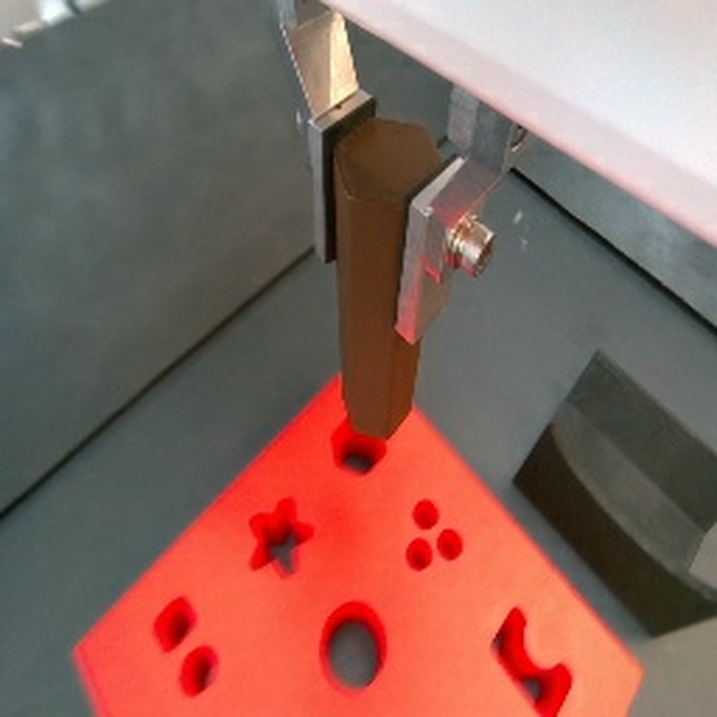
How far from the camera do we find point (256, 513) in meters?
0.281

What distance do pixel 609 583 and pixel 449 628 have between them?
0.450 feet

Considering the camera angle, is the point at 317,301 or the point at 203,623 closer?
the point at 203,623

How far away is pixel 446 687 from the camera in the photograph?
24.0cm

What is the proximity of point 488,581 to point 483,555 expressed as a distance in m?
0.011

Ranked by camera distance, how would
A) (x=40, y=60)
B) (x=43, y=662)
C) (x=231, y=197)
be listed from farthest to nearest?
(x=231, y=197) > (x=40, y=60) > (x=43, y=662)

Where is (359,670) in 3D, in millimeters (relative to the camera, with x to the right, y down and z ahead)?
(6, 150, 283)

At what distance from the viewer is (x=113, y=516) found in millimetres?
328

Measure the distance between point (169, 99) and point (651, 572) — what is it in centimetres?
43.5

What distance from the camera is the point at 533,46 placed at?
0.068m

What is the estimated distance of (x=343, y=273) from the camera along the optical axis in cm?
14.9

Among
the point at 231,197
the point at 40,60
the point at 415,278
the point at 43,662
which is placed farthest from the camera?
the point at 231,197

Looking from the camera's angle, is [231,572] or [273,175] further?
[273,175]

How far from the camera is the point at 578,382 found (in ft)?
1.188

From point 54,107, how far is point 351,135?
0.296 meters

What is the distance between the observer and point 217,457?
35.0cm

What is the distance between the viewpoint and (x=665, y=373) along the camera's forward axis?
388mm

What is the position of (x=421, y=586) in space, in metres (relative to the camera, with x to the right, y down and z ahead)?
(0.043, 0.102, 0.263)

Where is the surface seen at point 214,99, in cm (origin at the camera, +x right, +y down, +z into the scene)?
(-11.7, -17.0, 37.6)

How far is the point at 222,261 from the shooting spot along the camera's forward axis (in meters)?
0.394

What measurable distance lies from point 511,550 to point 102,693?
9.59 inches

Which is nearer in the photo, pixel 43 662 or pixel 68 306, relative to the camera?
pixel 43 662

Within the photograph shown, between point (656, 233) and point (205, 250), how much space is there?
454mm
